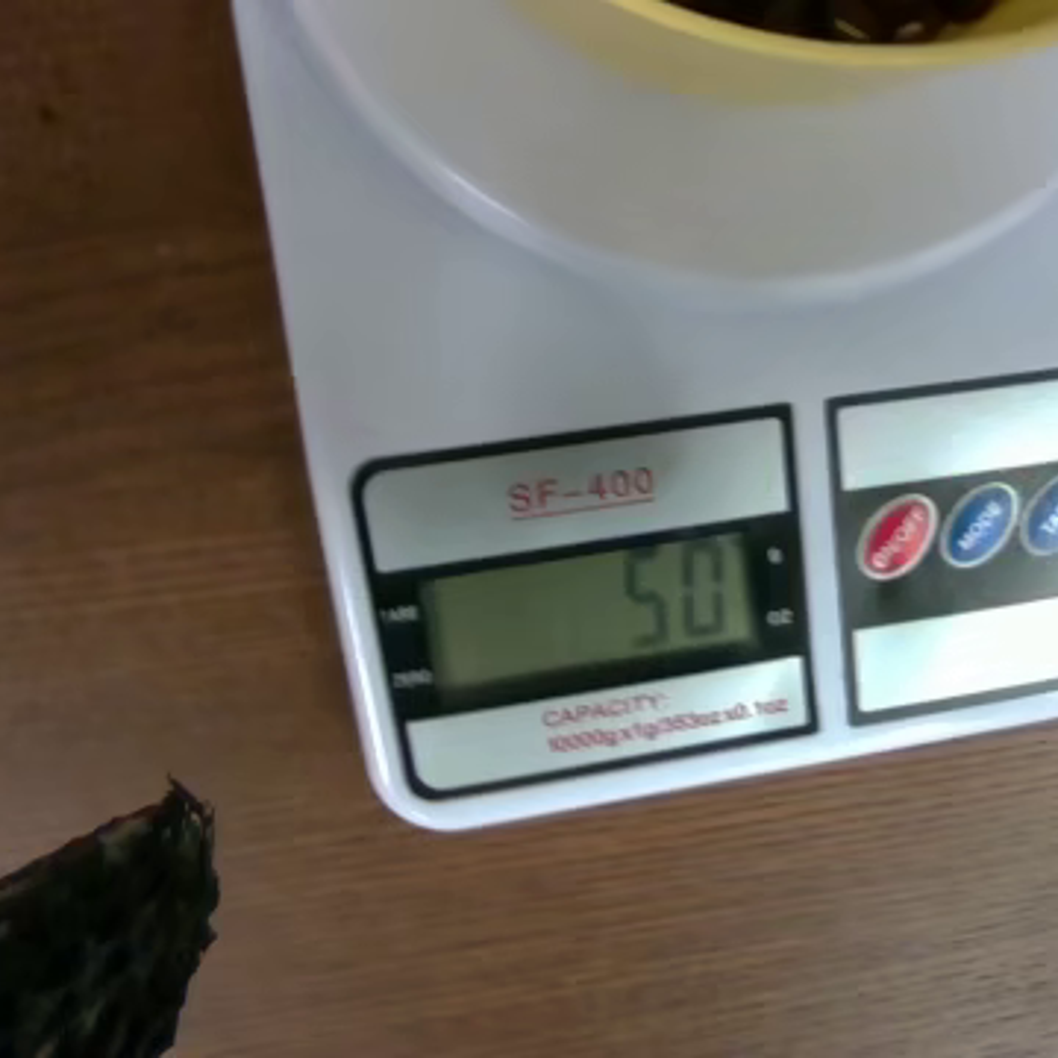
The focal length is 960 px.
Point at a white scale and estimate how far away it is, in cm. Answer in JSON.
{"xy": [765, 365], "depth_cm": 14.9}
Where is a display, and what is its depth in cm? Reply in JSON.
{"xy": [627, 603], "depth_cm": 15.4}
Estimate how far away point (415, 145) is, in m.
0.13
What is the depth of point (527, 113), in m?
0.13
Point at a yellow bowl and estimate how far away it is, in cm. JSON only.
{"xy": [680, 48], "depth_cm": 9.2}
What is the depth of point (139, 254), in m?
0.16
